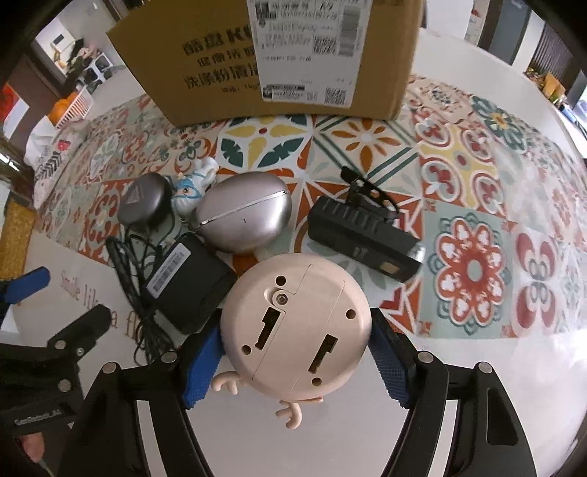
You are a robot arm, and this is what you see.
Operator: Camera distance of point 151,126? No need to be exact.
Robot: 0.22 m
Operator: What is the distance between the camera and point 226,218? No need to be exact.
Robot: 0.13 m
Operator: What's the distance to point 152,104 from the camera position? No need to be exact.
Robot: 0.24 m
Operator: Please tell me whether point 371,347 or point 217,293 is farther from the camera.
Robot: point 217,293
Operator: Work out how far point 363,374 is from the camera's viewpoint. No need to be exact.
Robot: 0.13 m
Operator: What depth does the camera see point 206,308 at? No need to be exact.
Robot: 0.13 m
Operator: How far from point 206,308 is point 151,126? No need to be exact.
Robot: 0.27 m
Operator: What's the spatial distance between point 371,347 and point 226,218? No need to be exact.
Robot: 0.11 m
